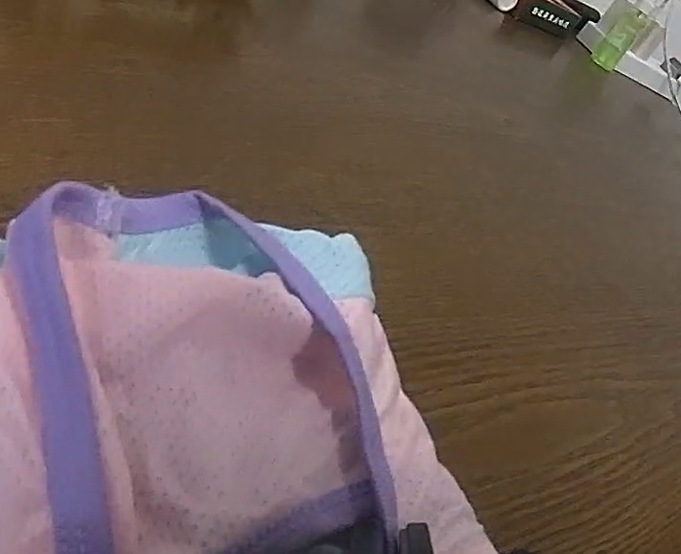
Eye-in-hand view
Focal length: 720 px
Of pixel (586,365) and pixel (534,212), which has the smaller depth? Pixel (586,365).
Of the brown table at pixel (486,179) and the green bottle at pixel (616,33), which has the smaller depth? The brown table.
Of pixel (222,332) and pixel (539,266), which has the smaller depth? Pixel (222,332).
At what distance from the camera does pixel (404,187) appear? 334 millimetres.
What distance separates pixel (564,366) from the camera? 290 millimetres.
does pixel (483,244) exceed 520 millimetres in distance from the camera Nope.
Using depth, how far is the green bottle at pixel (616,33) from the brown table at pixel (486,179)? 544 millimetres.
